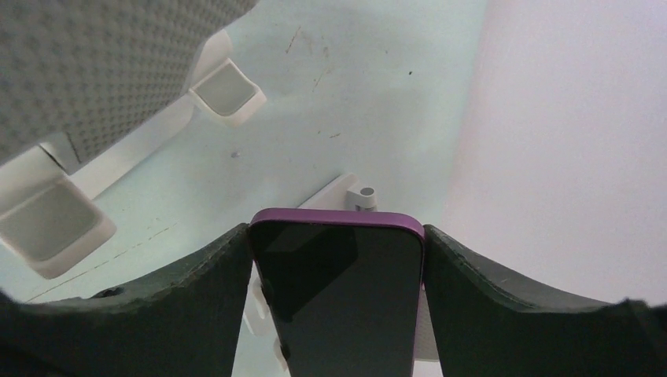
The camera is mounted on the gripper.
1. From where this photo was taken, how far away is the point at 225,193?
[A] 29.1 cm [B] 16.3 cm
B
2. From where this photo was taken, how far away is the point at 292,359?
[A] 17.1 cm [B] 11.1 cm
A
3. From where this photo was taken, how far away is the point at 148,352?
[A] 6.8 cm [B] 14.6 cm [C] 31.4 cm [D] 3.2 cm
A
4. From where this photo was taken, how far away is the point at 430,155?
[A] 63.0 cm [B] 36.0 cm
B
